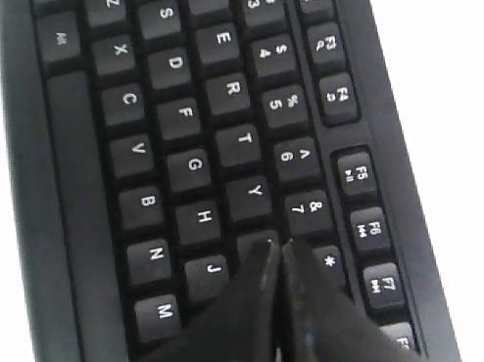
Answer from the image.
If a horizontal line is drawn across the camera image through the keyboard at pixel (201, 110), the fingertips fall below it.
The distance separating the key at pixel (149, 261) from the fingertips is 2.5 inches.
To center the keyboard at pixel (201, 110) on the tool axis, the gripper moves 1.1 inches left and 1.3 inches up.
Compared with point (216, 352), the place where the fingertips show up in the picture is higher.
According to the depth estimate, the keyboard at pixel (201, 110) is 6.8 inches from the camera.
